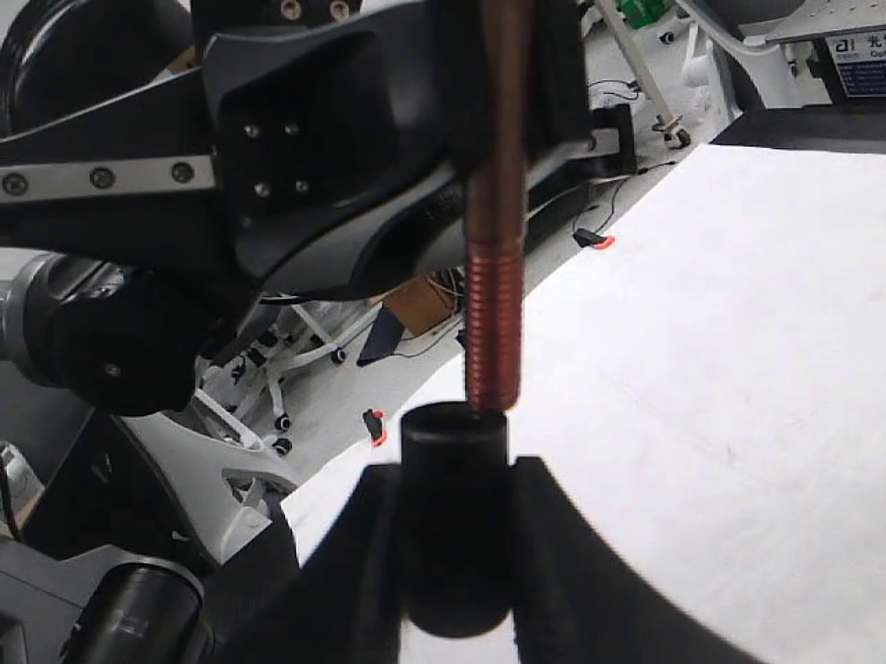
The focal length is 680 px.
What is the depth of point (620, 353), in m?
0.552
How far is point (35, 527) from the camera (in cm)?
104.2
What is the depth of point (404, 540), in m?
0.103
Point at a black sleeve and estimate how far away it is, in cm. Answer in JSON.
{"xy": [454, 538], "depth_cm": 10.2}
